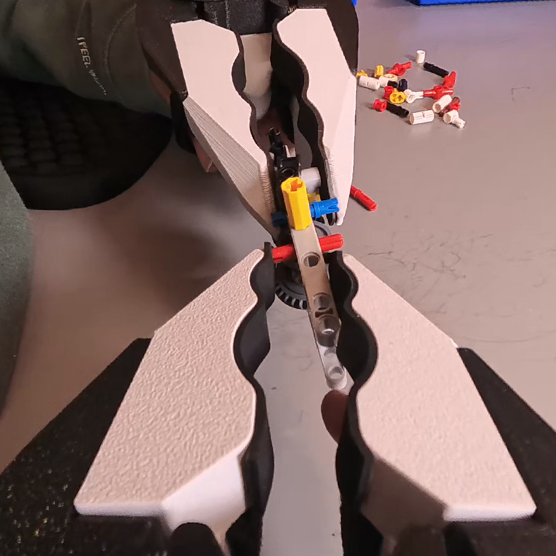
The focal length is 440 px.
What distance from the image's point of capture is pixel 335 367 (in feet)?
0.43

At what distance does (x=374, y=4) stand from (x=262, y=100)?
361 mm

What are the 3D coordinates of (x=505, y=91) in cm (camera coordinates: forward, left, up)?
(35.0, -18.7, 15.0)

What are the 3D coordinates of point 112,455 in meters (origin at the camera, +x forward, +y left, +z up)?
(0.071, 0.026, -0.028)

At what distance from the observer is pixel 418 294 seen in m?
0.22

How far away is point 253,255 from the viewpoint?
125 millimetres

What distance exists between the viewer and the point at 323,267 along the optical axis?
0.446 feet

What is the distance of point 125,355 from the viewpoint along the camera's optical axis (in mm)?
92

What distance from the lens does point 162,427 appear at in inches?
2.97

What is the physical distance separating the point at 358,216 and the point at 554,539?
0.22 m

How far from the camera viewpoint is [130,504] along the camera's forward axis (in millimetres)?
64

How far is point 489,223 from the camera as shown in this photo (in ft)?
0.82

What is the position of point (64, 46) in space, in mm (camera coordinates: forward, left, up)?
(325, 144, 158)

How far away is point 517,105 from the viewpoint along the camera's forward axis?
13.15 inches
